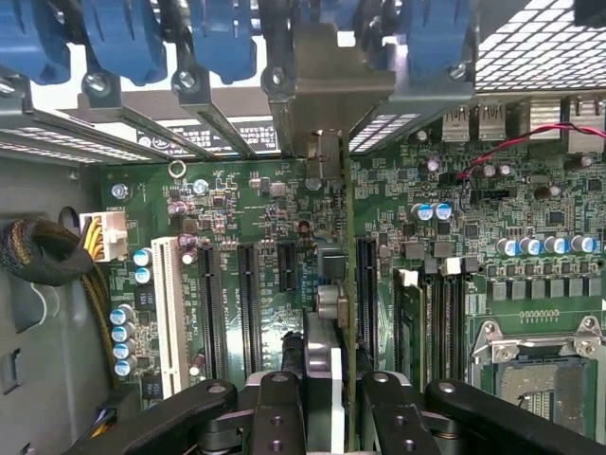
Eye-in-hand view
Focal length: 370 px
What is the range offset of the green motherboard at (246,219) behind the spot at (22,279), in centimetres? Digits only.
5.0
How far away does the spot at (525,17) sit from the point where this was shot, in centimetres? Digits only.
9.1
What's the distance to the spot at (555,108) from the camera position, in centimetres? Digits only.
16.5
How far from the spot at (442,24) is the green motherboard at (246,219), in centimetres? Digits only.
14.0
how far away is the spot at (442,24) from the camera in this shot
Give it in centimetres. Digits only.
7.0
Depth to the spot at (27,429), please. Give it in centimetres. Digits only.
14.5
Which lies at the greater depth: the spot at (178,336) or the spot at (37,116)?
spot at (178,336)
